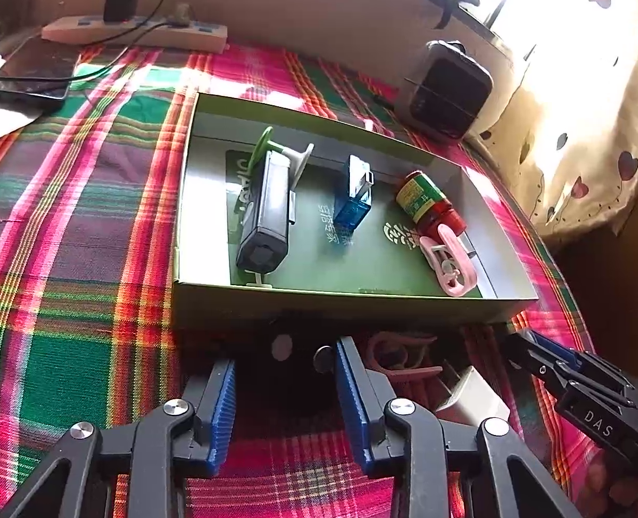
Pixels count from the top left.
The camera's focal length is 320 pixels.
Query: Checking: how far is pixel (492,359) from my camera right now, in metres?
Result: about 0.193 metres
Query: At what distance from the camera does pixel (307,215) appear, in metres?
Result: about 0.195 metres
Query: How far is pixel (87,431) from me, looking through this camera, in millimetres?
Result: about 56 millimetres
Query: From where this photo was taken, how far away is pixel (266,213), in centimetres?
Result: about 14.2 centimetres
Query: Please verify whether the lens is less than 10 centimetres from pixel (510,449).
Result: yes
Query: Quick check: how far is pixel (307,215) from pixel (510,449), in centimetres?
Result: about 16.5 centimetres
